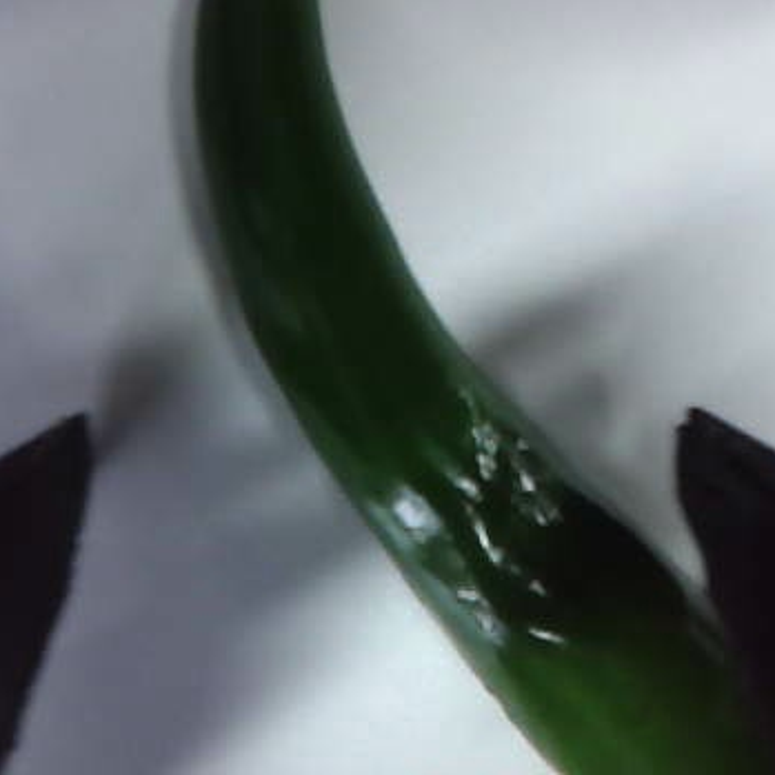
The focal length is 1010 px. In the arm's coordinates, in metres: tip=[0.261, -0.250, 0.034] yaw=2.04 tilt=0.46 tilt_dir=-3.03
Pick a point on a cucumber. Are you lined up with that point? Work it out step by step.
Cucumber: pixel (371, 376)
Going straight down, the gripper lands at: (384, 447)
Error right in the image ≈ -0.004 m
Error up in the image ≈ 0.011 m
Image right, in the arm's axes = (cos(yaw), sin(yaw)) = (cos(2.04), sin(2.04)) = (-0.452, 0.892)
Image up, in the arm's axes = (-sin(yaw), cos(yaw)) = (-0.892, -0.452)
Move = error right × image right + error up × image up = -0.004 × (-0.452, 0.892) + 0.011 × (-0.892, -0.452) = (-0.008, -0.009) m
Target = tip + move = (0.261, -0.250) + (-0.008, -0.009) = (0.253, -0.259) m
Length of the move = √((-0.008)² + (-0.009)²) = 0.012 m
Lined up (within 0.02 m)? 0.012 < 0.02, so yes
